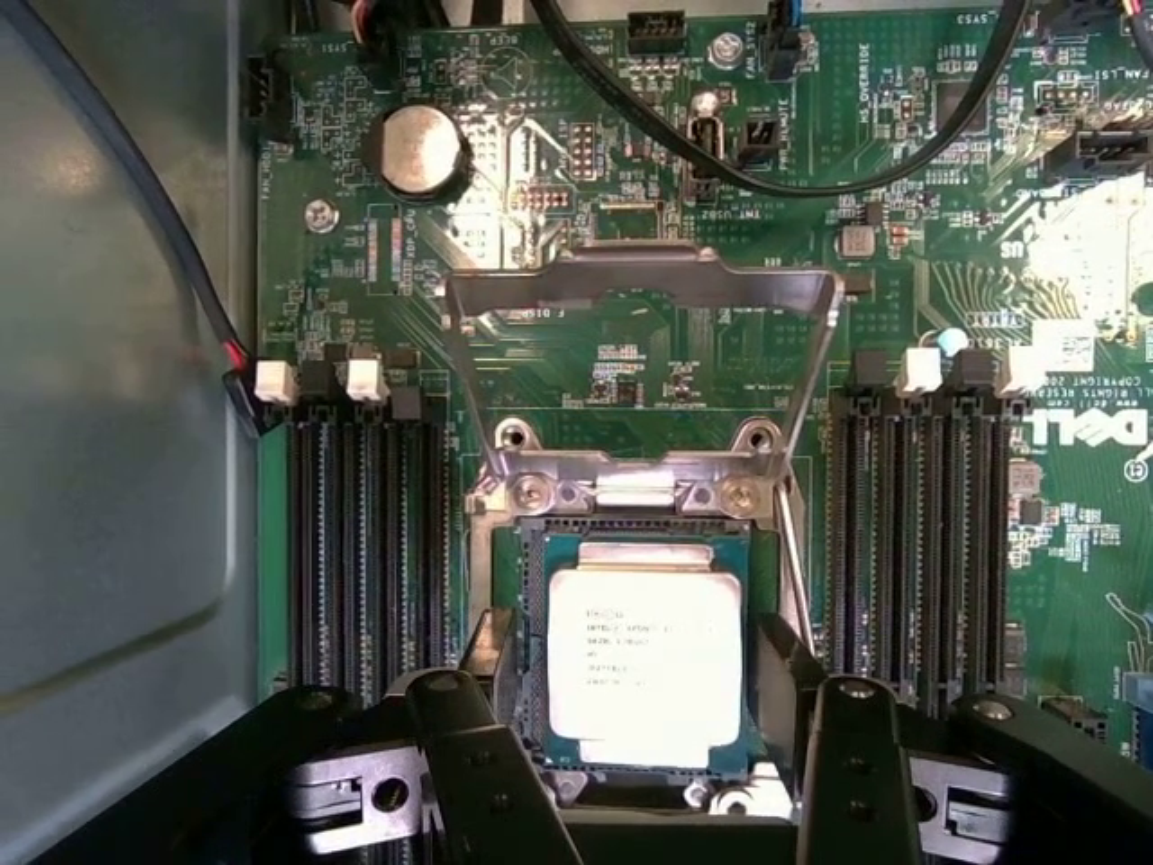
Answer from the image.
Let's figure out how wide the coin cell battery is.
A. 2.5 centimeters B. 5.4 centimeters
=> A
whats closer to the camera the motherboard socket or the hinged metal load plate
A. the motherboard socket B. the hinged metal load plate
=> B
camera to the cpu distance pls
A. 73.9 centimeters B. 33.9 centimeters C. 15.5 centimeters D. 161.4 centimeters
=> C
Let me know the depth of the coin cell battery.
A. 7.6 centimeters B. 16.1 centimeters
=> B
